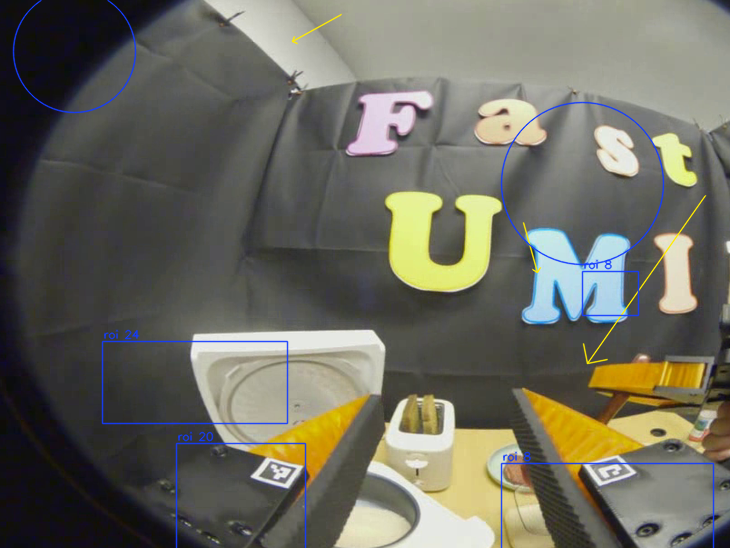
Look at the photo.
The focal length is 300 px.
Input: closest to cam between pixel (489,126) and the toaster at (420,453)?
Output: The toaster at (420,453)
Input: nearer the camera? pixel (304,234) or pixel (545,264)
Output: Pixel (545,264)
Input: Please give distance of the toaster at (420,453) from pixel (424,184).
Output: 845mm
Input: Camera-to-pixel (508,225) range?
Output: 782mm
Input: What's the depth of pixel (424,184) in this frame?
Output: 880mm
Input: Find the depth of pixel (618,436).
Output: 61mm
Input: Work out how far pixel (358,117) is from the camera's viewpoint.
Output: 973mm
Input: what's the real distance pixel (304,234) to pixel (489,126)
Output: 772mm
